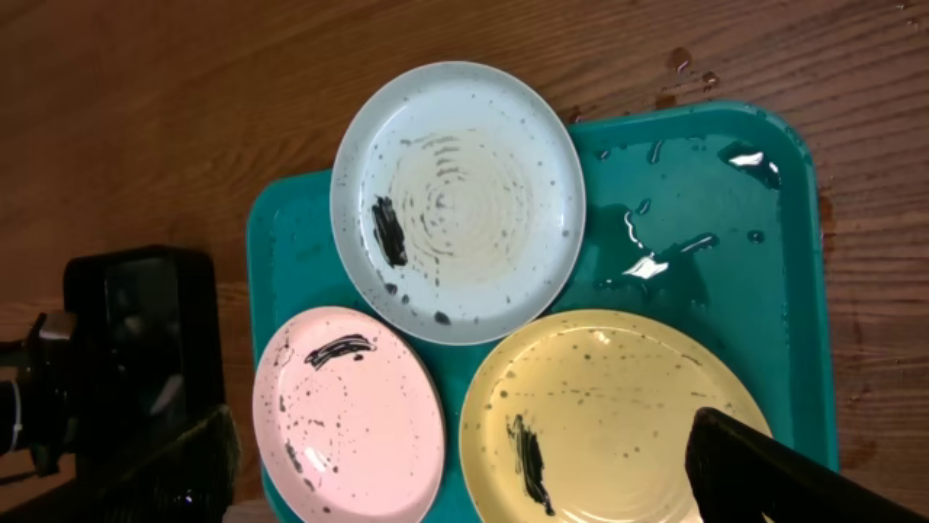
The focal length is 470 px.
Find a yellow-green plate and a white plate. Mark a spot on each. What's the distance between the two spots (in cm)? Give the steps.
Yellow-green plate: at (591, 385), depth ≈ 30.0 cm
White plate: at (456, 159), depth ≈ 32.5 cm
Gap in the image plane ≈ 17.3 cm
Depth gap = 32.5 - 30.0 = 2.5 cm
Distance = sqrt(gap in the image plane^2 + depth gap^2) = sqrt(17.3^2 + 2.5^2) = 17.5 cm
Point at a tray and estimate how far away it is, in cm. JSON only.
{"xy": [723, 218], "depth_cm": 27.1}
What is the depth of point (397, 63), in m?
0.37
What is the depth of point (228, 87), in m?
0.45
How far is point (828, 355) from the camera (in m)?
0.24
